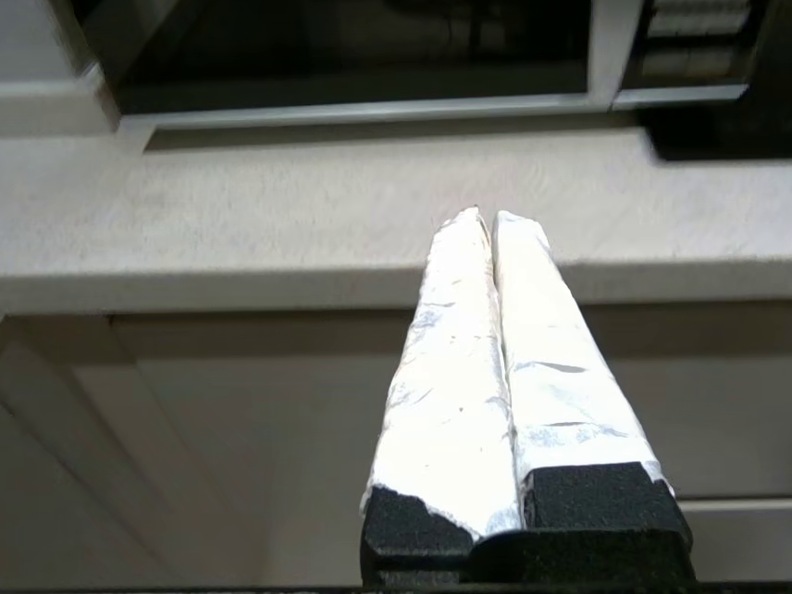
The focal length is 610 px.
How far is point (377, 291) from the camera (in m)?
0.408
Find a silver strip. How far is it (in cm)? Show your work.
Position in the image: (608, 14)
Edge pixels: (593, 12), (639, 19)
Size in pixels = sqrt((639 - 593)^2 + (19 - 12)^2) = 47 px
Real size ≈ 3.4 cm
Depth = focal length * real size / size in pixels = 610 * 3.4 / 47 = 44.1 cm
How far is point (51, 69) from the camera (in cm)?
49.7
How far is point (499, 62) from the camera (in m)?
0.465
